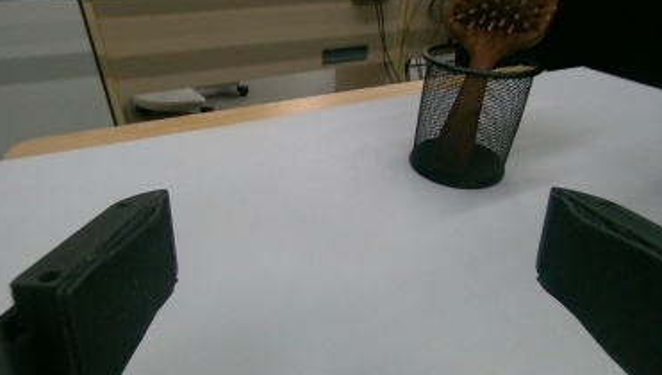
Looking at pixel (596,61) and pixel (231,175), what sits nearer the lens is pixel (231,175).
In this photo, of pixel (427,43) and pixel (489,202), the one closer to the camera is pixel (489,202).
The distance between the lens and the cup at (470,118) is 30 cm.
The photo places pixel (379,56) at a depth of 167 cm.
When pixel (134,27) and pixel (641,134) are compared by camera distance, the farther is pixel (134,27).
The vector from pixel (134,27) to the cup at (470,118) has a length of 126 cm.
